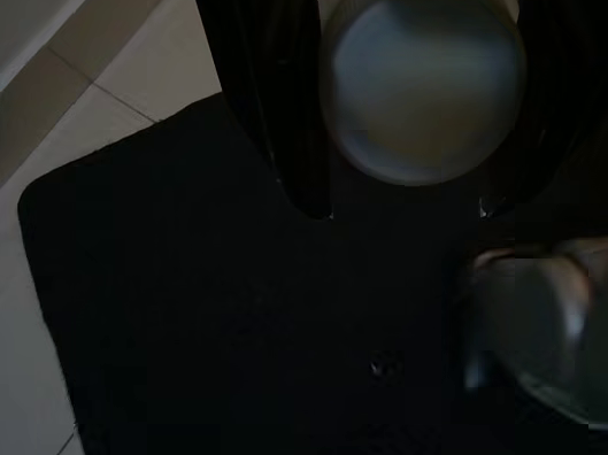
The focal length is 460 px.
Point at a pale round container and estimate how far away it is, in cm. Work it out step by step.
Pixel: (422, 75)
Opposite edges: (321, 84), (523, 84)
Span in pixels = 523 - 321 = 202 px
Real span ≈ 3.5 cm
Depth = focal length × real span / span in pixels = 460 × 3.5 / 202 = 8.0 cm
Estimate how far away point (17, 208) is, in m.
0.684
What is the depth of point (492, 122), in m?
0.083
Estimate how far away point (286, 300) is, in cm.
56.9
